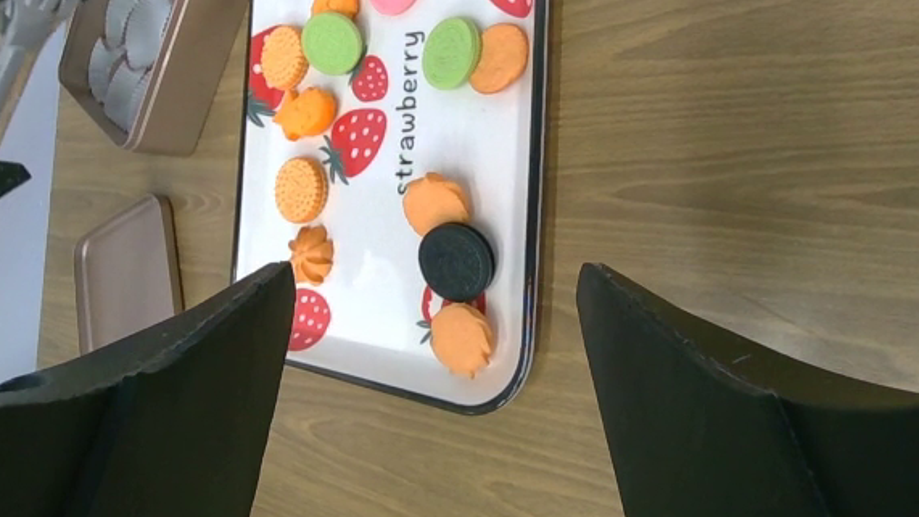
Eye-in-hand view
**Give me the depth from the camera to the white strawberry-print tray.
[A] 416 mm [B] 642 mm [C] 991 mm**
A

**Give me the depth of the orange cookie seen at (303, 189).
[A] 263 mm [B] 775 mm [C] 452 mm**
C

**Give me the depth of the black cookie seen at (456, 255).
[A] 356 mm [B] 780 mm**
A

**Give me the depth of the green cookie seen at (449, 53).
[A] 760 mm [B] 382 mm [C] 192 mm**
B

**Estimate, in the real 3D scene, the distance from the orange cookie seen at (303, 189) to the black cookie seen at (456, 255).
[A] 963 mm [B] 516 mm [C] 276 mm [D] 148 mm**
D

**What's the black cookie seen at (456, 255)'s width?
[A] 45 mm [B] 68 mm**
A

